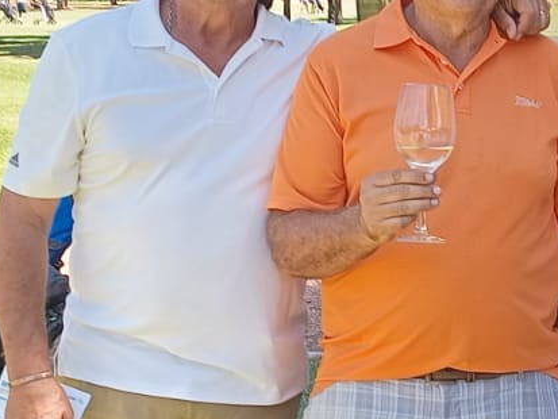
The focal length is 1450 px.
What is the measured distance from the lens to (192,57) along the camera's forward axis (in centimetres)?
319

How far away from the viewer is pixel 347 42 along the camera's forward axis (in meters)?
2.98

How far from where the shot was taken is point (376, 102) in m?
2.92

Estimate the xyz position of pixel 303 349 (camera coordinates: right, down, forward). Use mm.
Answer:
(59, 323, 3385)

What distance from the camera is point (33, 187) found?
3.25 meters

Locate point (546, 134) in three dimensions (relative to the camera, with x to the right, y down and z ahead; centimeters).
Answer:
(54, -15, 292)

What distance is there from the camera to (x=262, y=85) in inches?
126

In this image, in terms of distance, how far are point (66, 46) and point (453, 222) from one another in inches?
37.4

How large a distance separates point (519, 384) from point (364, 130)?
24.1 inches

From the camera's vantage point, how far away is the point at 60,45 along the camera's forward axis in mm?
3267

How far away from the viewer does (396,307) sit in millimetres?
2919

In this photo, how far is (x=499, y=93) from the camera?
2930mm

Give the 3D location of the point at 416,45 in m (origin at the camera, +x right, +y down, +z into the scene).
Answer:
(0.28, -0.33, 2.95)

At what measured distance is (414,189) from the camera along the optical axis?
2.57m
